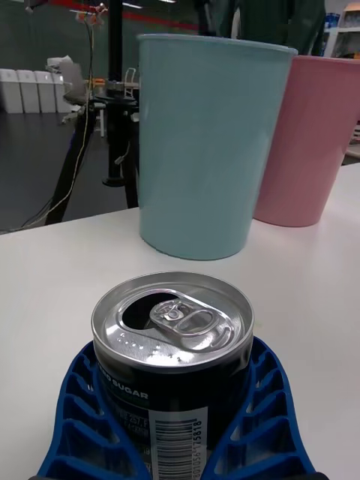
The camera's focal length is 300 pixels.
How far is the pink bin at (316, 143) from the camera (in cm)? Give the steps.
Physical size ≈ 22.0 cm
Opposite edges: (291, 226), (333, 59)
Apparent size = √((333 − 291)² + (226 − 59)²) = 172 px
Depth = focal length × physical size / apparent size = 300 × 22.0 / 172 = 38.4 cm
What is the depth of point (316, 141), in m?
0.383
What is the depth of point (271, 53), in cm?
24.7
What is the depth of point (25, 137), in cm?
412.8
